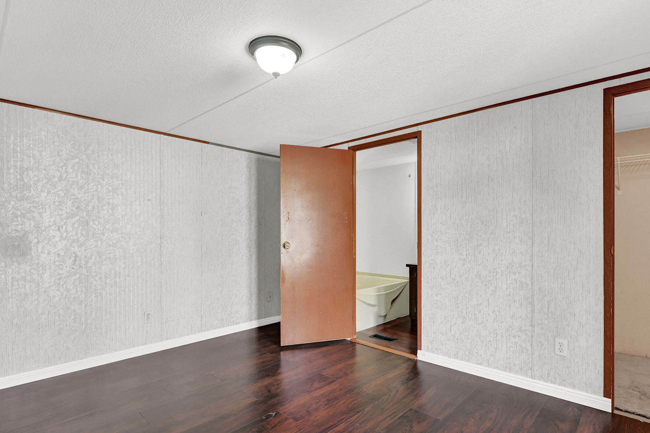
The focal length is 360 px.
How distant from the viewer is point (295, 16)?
177 cm

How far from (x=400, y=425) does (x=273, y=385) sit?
1.05 m

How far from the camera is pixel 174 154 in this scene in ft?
12.6

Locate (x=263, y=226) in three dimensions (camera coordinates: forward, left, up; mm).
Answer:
(4594, 787, -145)

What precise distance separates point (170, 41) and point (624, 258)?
4155 mm

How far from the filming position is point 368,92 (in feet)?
8.81

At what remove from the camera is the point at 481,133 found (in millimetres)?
2969

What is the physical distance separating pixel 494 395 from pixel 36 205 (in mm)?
3864

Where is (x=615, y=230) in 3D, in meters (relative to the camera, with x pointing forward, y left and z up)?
(3.38, -2.80, -0.14)

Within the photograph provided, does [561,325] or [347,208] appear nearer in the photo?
[561,325]

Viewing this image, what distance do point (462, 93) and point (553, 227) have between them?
46.6 inches

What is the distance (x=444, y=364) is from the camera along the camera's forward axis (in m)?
3.06

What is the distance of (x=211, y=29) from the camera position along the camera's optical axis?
6.21 ft

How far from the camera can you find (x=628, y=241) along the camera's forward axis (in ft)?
10.9

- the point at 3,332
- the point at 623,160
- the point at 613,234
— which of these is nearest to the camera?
the point at 613,234

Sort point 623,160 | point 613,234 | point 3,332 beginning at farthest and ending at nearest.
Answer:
point 623,160 → point 3,332 → point 613,234

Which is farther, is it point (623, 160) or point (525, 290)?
point (623, 160)

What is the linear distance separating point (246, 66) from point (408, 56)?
3.25 ft

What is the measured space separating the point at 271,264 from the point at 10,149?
2.78m

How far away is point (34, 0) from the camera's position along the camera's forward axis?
1.67 m

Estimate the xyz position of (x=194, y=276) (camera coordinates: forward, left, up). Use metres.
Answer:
(3.90, 1.43, -0.66)

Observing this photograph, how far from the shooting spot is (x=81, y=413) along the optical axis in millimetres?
2296

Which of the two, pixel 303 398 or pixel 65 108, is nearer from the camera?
pixel 303 398
